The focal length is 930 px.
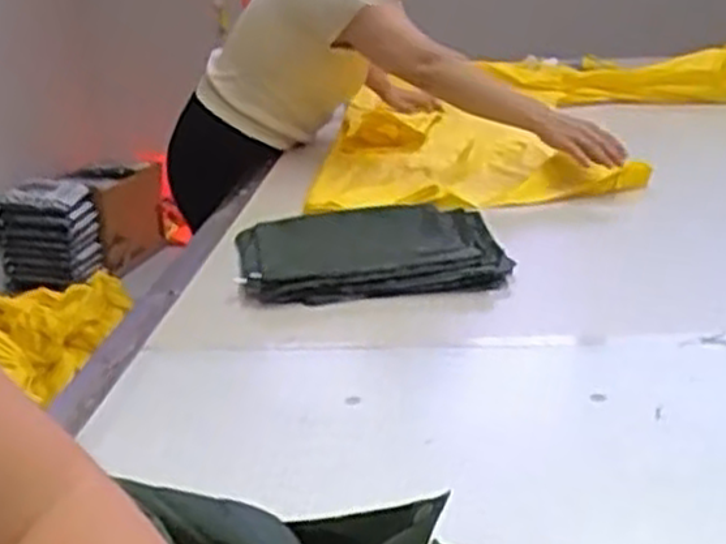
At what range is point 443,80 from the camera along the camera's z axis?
1485mm

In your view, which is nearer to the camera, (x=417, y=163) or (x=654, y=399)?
(x=654, y=399)

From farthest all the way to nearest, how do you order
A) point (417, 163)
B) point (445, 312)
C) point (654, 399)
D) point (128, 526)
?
1. point (417, 163)
2. point (445, 312)
3. point (654, 399)
4. point (128, 526)

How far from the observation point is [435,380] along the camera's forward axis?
871 mm

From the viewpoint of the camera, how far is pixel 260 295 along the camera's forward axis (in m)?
1.083

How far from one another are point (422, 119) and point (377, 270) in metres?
0.821

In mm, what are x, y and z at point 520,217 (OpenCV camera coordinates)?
(229, -80, 1349)

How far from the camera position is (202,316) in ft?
3.528

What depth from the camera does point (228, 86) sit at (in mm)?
1822

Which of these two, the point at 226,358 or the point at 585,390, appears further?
the point at 226,358

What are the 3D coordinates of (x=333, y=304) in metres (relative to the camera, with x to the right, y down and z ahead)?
(-0.035, 0.038, 1.083)

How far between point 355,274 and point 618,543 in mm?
532

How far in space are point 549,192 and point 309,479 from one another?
82.8 centimetres

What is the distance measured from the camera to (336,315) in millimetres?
1071

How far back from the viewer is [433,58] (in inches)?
57.51

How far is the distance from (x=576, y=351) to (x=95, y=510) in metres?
0.701

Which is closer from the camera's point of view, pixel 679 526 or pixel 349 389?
pixel 679 526

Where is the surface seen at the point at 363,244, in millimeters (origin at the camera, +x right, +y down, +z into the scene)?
(0, -36, 1217)

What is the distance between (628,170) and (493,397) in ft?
2.308

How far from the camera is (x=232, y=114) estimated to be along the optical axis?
178.6 centimetres

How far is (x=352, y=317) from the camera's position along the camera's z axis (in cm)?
106.7

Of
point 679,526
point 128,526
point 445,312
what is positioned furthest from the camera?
point 445,312

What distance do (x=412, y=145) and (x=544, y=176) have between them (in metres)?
0.362
